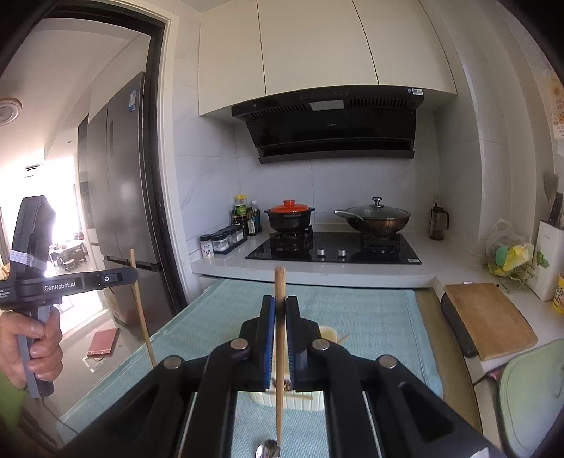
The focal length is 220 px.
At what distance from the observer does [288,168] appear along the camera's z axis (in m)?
1.258

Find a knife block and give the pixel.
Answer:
(550,254)

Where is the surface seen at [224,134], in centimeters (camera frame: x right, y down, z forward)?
(-33.1, -66.1, 116.5)

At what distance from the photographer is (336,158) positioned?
1097 mm

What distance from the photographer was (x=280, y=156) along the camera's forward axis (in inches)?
45.76

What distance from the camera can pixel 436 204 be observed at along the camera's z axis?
3.029ft

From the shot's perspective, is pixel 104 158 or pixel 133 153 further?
pixel 104 158

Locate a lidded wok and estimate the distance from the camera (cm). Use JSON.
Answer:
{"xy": [374, 218], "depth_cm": 80.3}

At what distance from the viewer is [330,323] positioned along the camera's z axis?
1.889ft

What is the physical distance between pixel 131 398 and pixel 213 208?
114.4 centimetres

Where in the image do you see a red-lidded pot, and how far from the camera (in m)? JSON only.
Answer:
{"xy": [289, 215], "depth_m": 0.987}

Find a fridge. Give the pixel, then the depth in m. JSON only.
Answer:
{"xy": [120, 176], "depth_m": 0.918}

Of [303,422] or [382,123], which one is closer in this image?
[303,422]

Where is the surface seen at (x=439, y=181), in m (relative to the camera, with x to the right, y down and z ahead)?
(0.921, -0.358, 0.948)

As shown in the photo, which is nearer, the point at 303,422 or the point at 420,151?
the point at 303,422

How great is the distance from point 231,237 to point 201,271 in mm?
255

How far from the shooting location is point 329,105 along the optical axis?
83.1 centimetres

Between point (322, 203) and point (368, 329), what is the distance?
0.876m

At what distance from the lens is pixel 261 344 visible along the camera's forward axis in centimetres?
8.1

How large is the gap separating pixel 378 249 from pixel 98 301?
9.589ft

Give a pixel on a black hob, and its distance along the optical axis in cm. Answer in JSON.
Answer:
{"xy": [335, 250], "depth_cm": 93.4}

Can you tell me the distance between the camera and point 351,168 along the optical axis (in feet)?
3.732

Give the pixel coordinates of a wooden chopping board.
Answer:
(490,317)
